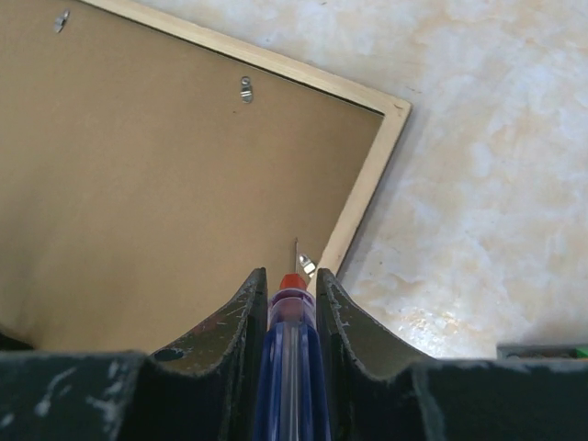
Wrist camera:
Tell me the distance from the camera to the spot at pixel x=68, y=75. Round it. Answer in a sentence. The photo places the spot at pixel x=68, y=75 at a depth of 38 cm.
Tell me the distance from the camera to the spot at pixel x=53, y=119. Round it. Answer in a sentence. The photo places the spot at pixel x=53, y=119 at a depth of 38 cm.
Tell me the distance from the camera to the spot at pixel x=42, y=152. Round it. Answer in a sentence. The photo places the spot at pixel x=42, y=152 at a depth of 38 cm.
